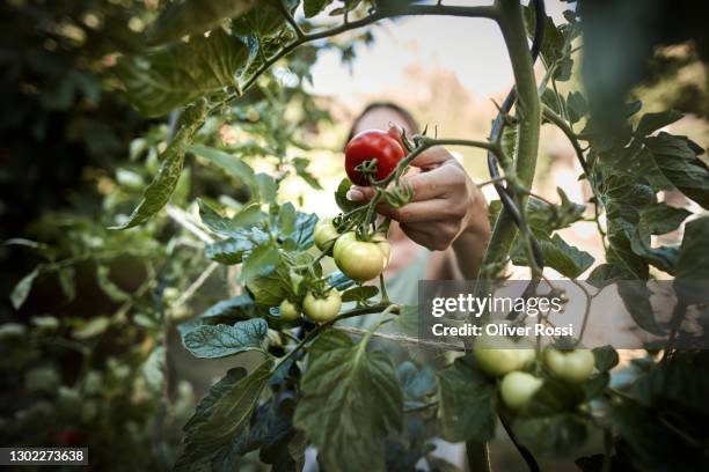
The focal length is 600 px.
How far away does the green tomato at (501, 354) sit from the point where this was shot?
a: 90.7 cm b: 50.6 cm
b
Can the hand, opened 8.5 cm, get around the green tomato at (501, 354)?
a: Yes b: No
a
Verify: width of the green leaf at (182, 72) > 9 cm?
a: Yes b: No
b
